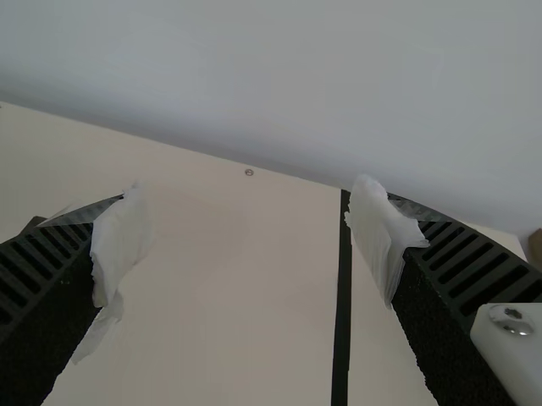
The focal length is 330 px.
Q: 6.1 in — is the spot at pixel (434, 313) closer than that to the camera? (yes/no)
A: Yes
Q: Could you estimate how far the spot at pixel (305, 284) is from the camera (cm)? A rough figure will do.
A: Approx. 44 cm
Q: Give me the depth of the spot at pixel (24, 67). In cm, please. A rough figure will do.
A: Approx. 56 cm
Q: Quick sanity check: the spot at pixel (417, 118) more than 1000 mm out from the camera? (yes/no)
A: No
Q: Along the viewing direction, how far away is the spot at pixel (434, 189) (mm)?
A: Approx. 603 mm
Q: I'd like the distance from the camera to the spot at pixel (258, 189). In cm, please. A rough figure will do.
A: Approx. 54 cm
